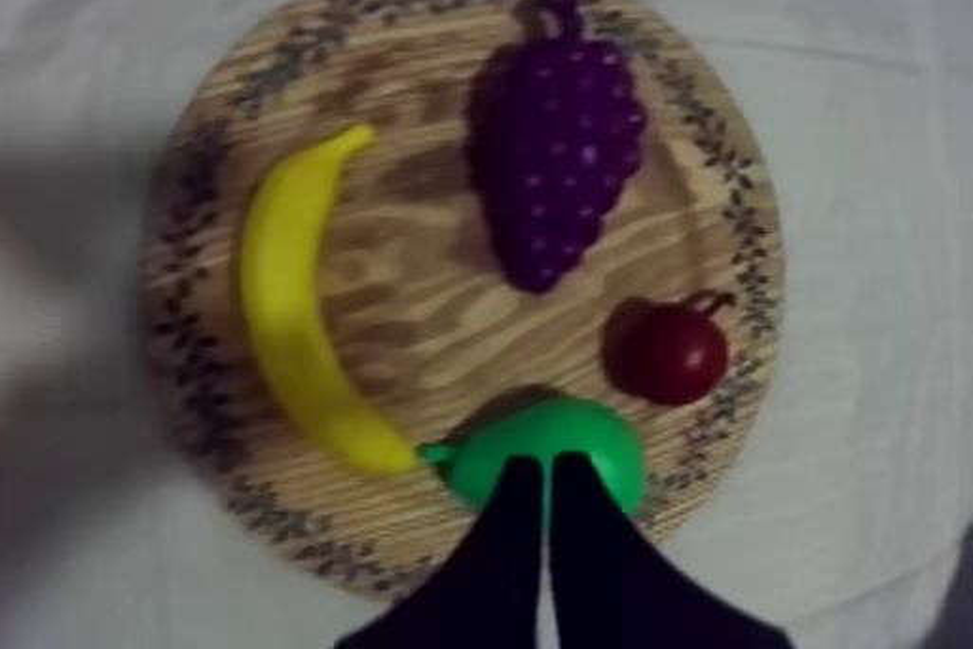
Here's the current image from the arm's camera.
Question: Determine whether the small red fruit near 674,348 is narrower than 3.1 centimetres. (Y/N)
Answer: N

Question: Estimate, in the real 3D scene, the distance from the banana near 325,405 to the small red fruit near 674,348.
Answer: ~16.4 centimetres

